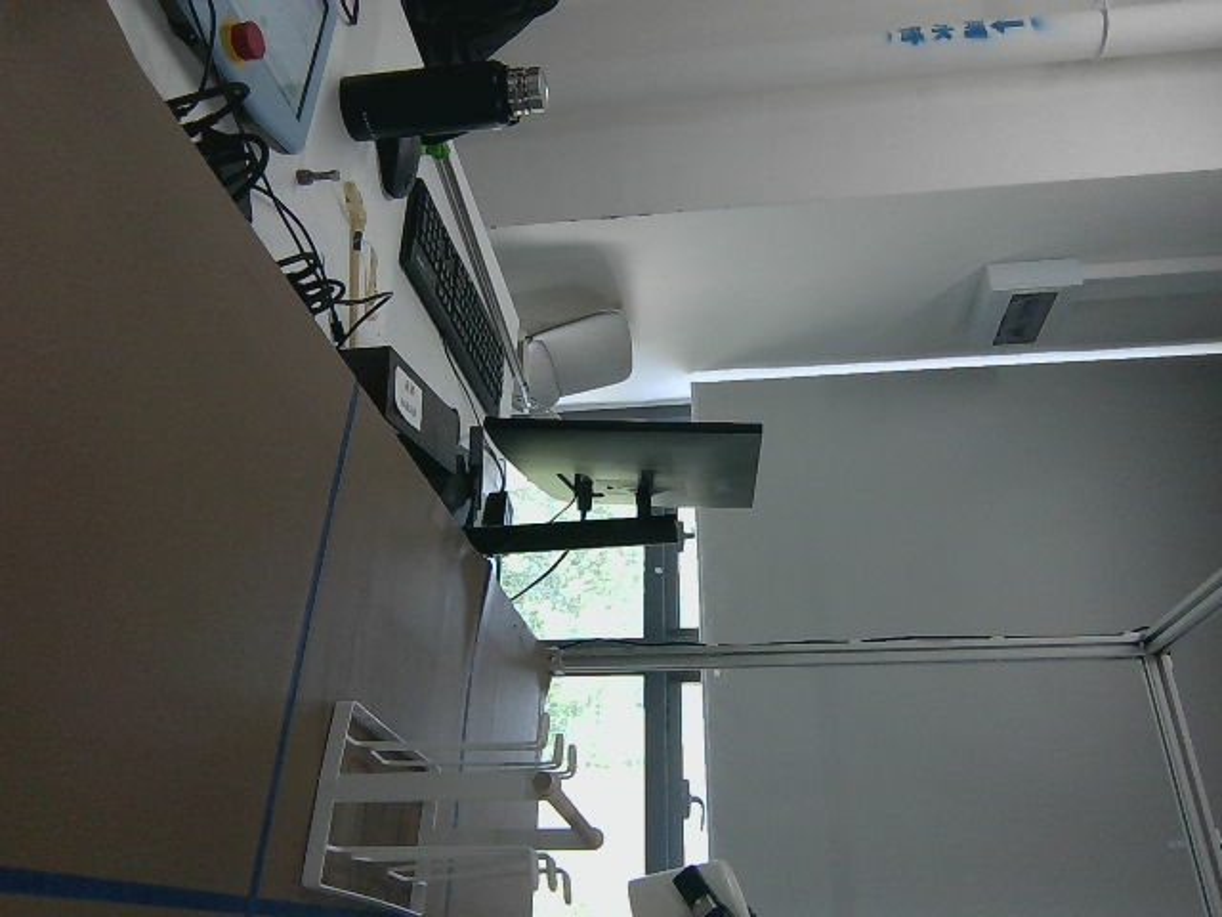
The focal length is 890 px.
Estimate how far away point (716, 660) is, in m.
1.38
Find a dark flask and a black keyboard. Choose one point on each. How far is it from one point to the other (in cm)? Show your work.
Dark flask: pixel (485, 94), depth ≈ 96.9 cm
Black keyboard: pixel (434, 268), depth ≈ 122.2 cm
Gap across the image ≈ 17.1 cm
Depth gap = 122.2 - 96.9 = 25.3 cm
Distance = √(gap across the image² + depth gap²) = √(17.1² + 25.3²) = 30.5 cm
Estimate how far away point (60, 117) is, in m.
0.42
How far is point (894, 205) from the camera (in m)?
2.25
